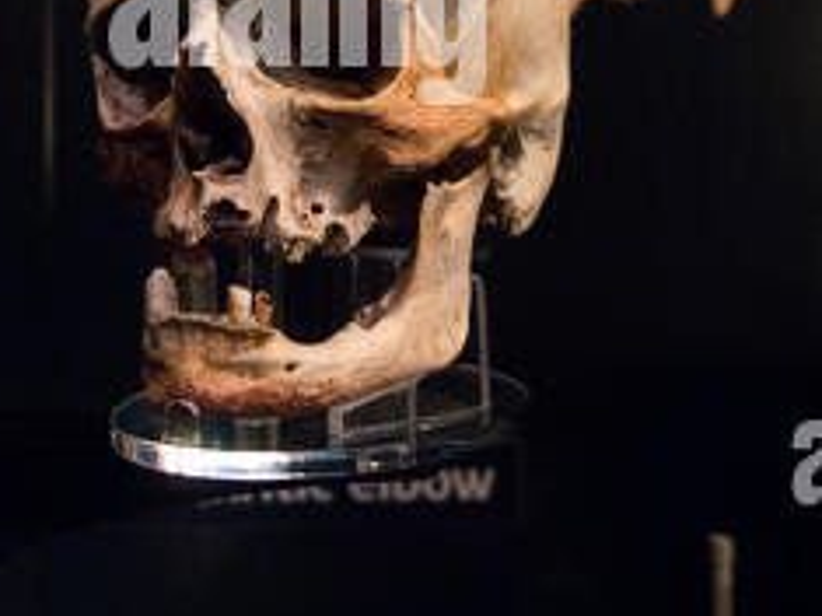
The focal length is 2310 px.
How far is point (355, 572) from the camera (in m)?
0.892
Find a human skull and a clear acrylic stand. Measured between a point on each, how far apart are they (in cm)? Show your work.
Human skull: at (327, 110), depth ~ 74.3 cm
Clear acrylic stand: at (334, 432), depth ~ 76.0 cm
Offset in the image plane ~ 10.6 cm
Depth offset = 76.0 - 74.3 = 1.7 cm
Total distance = sqrt(offset in the image plane**2 + depth offset**2) = sqrt(10.6**2 + 1.7**2) = 10.7 cm
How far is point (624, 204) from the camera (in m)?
0.887
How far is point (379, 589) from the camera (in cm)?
89.4
